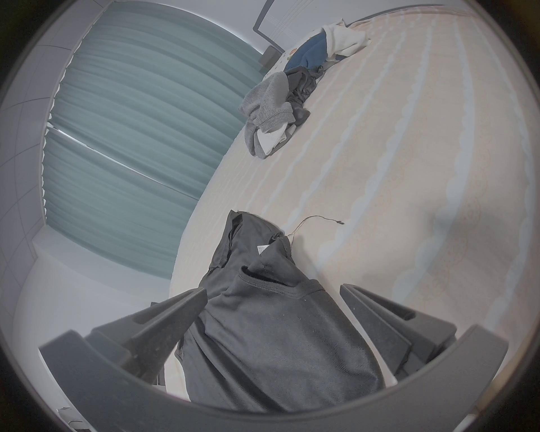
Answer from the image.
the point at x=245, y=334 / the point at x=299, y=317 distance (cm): 10
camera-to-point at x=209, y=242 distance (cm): 46
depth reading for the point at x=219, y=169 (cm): 102
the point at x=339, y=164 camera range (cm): 17
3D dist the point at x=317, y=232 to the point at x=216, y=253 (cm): 26
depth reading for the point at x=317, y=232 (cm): 16
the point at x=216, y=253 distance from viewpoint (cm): 33
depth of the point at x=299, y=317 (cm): 12
